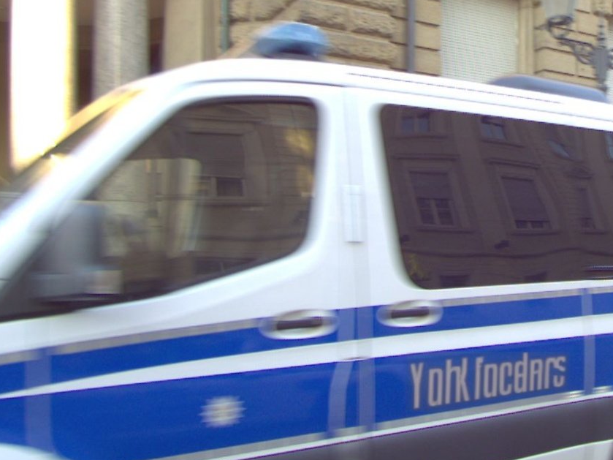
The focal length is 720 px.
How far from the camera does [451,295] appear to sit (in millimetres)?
3093

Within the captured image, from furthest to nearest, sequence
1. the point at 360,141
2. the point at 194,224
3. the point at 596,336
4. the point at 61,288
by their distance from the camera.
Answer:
the point at 194,224 > the point at 596,336 > the point at 360,141 > the point at 61,288

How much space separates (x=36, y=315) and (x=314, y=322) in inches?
36.9

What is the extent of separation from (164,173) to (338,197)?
2.16 ft

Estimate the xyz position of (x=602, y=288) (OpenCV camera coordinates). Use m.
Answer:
(1.50, 0.29, 3.46)

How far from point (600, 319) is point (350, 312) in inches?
55.7

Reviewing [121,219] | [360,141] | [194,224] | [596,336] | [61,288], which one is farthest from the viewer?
[194,224]

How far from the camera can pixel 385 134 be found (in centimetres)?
308

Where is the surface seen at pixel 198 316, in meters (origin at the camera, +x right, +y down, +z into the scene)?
(-0.37, 0.29, 2.66)

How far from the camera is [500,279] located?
3.17 m

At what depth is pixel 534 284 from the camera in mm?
3161

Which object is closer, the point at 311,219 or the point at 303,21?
the point at 311,219

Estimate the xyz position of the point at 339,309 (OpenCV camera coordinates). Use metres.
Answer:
(0.13, 0.30, 2.87)

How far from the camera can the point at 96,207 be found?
2606 millimetres

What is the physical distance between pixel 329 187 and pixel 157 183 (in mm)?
664

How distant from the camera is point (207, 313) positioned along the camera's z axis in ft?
8.00

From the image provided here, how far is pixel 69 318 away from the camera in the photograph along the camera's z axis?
2491 millimetres

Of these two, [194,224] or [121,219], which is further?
[194,224]

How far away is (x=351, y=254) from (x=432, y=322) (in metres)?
0.47

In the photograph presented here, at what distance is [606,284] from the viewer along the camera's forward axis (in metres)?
3.49

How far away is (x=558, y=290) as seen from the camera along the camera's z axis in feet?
11.0

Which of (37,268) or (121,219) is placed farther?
(121,219)

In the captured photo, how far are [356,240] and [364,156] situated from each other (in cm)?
34
